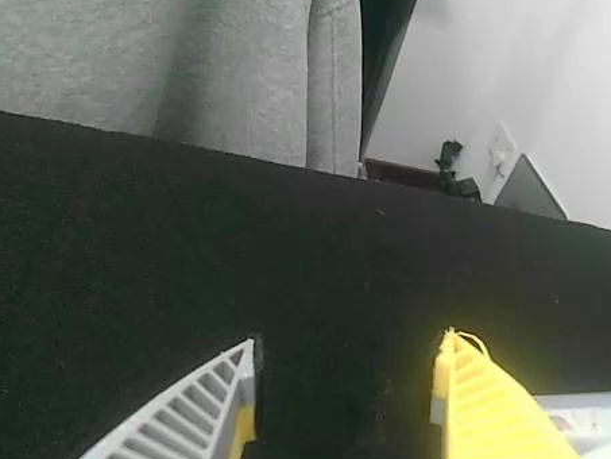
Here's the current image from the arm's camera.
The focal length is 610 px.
camera depth of the grey garment at <155, 35> ... 49.1 cm
camera depth of the spot at pixel <238, 128> ... 54.1 cm
camera depth of the spot at pixel <569, 331> ... 38.0 cm
camera depth of the spot at pixel <99, 189> ... 38.5 cm
camera depth of the spot at pixel <320, 284> ... 36.3 cm
camera depth of the spot at pixel <518, 294> ... 39.7 cm
lens-to-spot at pixel <418, 435> distance ... 29.5 cm
